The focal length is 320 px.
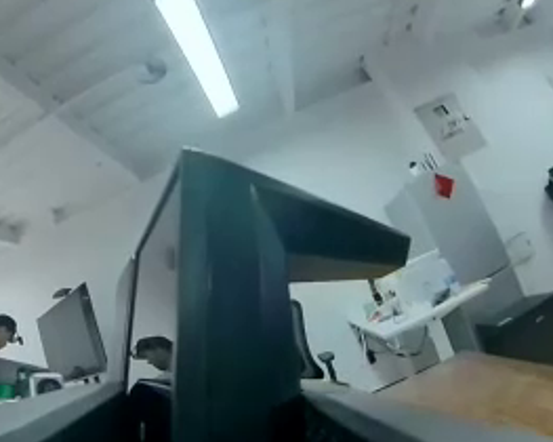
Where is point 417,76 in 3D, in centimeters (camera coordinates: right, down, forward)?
(136.6, -133.5, 285.4)

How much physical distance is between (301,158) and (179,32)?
167.9 centimetres

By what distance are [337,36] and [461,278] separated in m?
2.137

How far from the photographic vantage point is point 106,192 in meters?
3.015

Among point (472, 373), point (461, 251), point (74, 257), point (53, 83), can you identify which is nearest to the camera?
point (472, 373)

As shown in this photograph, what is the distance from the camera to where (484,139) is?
2.642 m

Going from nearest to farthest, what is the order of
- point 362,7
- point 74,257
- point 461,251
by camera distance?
point 461,251
point 362,7
point 74,257

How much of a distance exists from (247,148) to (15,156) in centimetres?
209.3

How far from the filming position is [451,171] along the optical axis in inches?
87.02

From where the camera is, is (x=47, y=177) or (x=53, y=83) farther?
(x=47, y=177)

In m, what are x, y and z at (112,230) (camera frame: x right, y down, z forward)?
(-1.637, 0.093, 2.893)

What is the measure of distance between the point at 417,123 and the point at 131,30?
2381 millimetres

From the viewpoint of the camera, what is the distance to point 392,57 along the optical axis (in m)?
2.931

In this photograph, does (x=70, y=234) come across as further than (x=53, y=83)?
Yes

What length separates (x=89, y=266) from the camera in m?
2.813

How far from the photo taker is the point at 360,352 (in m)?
2.461

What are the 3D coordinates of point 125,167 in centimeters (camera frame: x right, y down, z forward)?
(-139.0, -51.4, 269.2)

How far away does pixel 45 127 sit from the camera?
1964mm

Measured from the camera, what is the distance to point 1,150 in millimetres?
1661

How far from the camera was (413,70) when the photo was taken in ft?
9.432

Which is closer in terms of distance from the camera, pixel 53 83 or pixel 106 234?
pixel 53 83

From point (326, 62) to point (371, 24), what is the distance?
52.3 centimetres

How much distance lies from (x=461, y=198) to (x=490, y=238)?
0.337 meters
